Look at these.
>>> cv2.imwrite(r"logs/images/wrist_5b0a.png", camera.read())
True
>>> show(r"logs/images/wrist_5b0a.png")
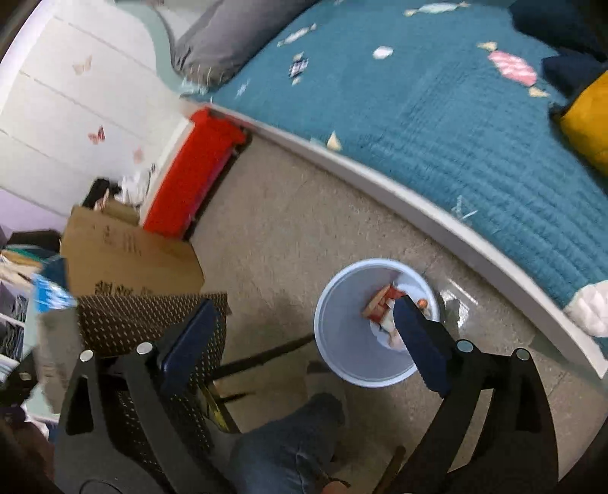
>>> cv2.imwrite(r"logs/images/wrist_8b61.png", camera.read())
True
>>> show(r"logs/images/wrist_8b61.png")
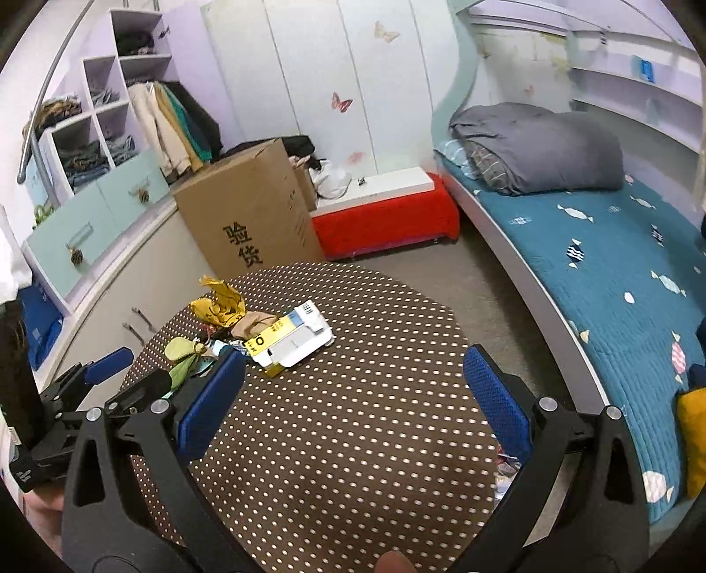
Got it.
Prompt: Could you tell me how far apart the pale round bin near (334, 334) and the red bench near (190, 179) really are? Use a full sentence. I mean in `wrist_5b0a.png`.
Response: A straight line from the pale round bin near (334, 334) to the red bench near (190, 179) would be 116.2 cm long.

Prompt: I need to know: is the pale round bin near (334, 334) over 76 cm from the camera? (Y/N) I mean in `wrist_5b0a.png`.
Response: N

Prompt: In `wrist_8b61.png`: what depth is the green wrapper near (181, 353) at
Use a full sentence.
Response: The green wrapper near (181, 353) has a depth from the camera of 30.1 cm.

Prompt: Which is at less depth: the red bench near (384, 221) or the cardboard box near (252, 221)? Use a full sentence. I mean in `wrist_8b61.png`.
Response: In the depth comparison of the red bench near (384, 221) and the cardboard box near (252, 221), the closer one is the cardboard box.

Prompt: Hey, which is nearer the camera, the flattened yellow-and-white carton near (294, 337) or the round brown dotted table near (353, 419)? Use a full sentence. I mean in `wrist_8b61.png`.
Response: Comparing the flattened yellow-and-white carton near (294, 337) with the round brown dotted table near (353, 419), the nearer to the camera is the round brown dotted table.

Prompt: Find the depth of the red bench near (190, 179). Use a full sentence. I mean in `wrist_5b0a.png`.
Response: The red bench near (190, 179) appears at a camera distance of 121.2 cm.

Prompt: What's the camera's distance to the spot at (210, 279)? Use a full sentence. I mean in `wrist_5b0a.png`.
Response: The camera is separated from the spot at (210, 279) by 117.6 cm.

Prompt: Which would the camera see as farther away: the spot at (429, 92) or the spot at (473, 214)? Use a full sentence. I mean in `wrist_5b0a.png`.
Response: Of the two, the spot at (429, 92) and the spot at (473, 214), the farther is the spot at (429, 92).

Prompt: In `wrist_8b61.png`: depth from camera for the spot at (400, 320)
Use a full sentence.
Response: The camera is separated from the spot at (400, 320) by 31.8 cm.

